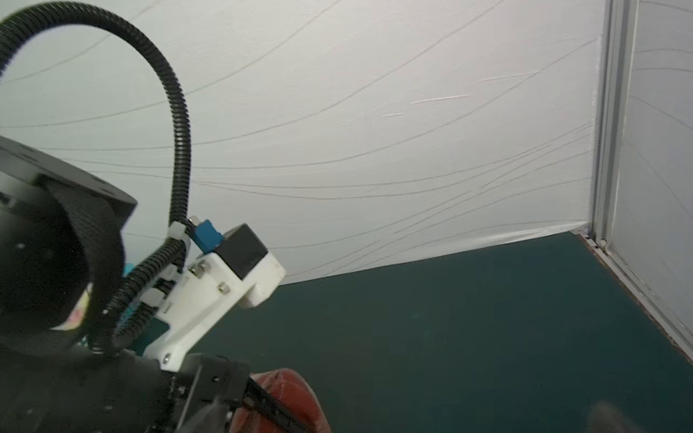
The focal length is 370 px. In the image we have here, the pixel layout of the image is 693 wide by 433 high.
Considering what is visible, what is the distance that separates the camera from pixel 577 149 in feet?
1.861

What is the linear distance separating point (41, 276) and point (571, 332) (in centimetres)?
51.9

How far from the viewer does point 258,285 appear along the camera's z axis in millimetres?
246

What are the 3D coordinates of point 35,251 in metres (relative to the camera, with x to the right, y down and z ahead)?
(-0.120, 0.013, 0.164)

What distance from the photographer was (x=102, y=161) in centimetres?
67.1

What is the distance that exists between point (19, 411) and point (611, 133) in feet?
2.208

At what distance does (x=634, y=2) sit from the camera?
43.8 cm

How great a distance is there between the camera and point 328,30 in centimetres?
53.7

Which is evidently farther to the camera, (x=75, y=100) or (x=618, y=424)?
(x=75, y=100)

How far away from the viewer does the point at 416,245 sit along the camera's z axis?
69.1 cm

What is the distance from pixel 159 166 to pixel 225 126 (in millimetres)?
134

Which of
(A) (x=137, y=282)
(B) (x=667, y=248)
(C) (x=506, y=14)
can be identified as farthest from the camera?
(C) (x=506, y=14)

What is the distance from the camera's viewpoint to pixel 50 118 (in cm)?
64.7

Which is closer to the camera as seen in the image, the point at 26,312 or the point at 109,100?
the point at 26,312

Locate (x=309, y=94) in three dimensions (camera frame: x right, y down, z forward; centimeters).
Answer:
(-5.2, -17.8, 58.4)

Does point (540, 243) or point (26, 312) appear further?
point (540, 243)

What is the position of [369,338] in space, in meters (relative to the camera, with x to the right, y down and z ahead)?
(0.038, 0.166, 0.532)

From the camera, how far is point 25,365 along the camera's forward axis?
17.2 cm

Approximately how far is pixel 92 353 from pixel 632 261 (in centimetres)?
64.8

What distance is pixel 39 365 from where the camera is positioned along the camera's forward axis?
17.5 centimetres

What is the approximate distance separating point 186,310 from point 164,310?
0.011 m

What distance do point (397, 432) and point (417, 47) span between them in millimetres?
479

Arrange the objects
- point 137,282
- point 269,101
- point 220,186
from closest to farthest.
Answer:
point 137,282 → point 269,101 → point 220,186
